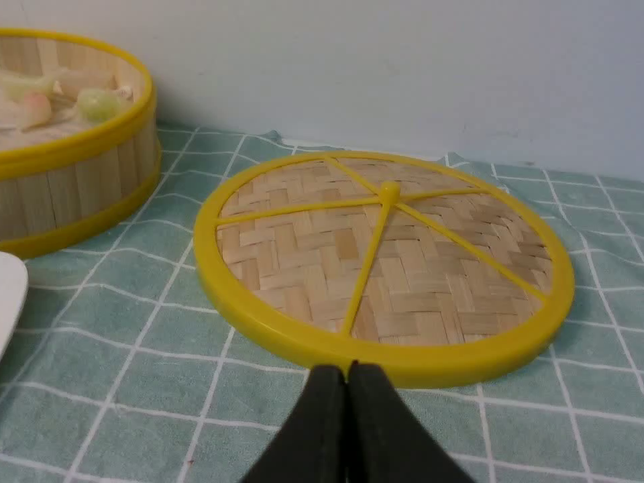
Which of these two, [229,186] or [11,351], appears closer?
[11,351]

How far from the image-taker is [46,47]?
0.508 m

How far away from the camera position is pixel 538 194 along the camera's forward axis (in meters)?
0.534

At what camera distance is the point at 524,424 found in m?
0.109

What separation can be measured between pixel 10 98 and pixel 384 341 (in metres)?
0.359

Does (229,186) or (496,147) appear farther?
(496,147)

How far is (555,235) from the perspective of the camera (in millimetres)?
434

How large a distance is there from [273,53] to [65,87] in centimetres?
17.1

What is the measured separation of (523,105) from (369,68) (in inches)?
5.52

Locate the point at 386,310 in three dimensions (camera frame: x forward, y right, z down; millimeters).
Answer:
(338, 36, 38)

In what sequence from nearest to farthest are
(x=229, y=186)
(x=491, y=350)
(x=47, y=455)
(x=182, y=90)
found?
(x=47, y=455) < (x=491, y=350) < (x=229, y=186) < (x=182, y=90)

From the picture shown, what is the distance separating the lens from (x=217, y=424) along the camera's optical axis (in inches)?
11.19

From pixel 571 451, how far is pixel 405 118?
0.492 m

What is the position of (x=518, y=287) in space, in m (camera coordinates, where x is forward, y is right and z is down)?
(0.374, 0.120, 0.028)

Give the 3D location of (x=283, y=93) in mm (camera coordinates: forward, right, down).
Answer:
(546, -35, -133)

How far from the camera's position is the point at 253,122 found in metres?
0.565

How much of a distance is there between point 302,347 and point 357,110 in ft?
0.984

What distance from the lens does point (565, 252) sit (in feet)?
1.368

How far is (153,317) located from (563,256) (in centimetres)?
26.9

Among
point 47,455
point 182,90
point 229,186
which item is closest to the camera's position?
point 47,455

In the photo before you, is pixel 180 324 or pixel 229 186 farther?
pixel 229 186

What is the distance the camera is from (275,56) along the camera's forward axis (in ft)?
1.725

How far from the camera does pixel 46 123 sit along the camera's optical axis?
1.481 ft
